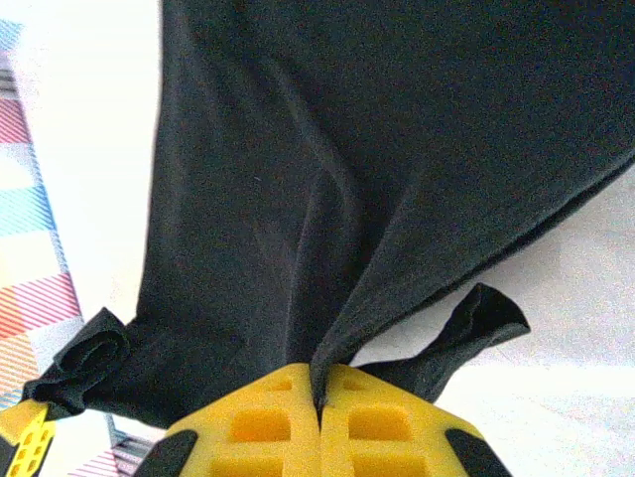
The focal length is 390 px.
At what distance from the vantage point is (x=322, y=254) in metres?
0.28

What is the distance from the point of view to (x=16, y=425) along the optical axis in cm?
31.4

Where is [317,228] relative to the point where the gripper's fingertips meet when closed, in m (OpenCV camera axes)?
(0.002, -0.044, 0.188)

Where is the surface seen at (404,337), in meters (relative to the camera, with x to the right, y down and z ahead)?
(0.070, 0.074, 0.297)

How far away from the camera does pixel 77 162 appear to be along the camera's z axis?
59.5 centimetres

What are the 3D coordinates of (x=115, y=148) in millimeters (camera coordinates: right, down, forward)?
(-262, -121, 514)

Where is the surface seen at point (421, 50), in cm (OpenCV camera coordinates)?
(6.9, -12.0, 24.5)

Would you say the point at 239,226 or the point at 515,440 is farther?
the point at 239,226

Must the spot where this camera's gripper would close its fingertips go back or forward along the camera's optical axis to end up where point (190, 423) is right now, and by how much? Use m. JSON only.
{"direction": "back", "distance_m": 0.027}

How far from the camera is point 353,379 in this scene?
8.1 centimetres

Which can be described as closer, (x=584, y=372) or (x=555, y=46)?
(x=555, y=46)

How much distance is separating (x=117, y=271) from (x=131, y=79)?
0.915 feet

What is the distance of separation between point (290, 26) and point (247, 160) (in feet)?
0.37

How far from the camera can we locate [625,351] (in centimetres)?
21.2

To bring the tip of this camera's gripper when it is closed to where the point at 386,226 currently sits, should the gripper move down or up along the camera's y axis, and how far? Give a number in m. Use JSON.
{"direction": "up", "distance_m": 0.044}

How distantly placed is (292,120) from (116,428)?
70.1 centimetres

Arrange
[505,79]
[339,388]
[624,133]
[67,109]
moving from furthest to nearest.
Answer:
[67,109] → [505,79] → [624,133] → [339,388]

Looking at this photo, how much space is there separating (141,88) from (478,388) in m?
0.46

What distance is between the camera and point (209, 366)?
0.39 m

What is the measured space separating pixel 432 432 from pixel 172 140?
408mm

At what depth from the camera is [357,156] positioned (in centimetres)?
27.7

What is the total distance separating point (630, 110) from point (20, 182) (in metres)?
0.89

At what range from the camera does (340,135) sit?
0.932 feet

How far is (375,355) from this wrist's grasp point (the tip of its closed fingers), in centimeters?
23.6

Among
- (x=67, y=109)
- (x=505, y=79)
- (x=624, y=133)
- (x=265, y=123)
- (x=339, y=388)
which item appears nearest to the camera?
(x=339, y=388)

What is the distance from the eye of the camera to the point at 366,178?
0.27m

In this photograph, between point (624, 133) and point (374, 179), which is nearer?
point (624, 133)
